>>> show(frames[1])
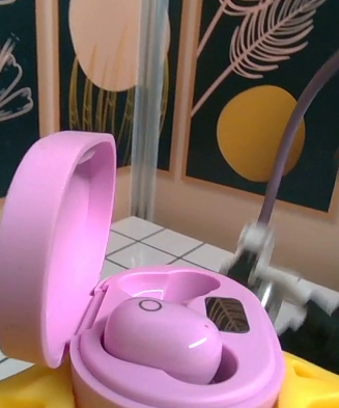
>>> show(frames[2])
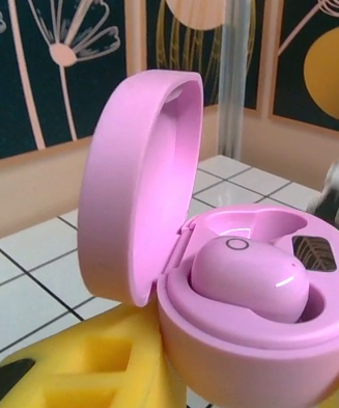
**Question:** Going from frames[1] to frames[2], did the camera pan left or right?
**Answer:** left

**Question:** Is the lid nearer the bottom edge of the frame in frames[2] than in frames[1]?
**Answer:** no

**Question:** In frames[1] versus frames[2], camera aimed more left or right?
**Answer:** right

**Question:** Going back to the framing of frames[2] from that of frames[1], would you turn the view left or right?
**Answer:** left

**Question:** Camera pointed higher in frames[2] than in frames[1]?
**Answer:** no

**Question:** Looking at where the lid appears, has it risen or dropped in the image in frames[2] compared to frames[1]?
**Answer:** risen

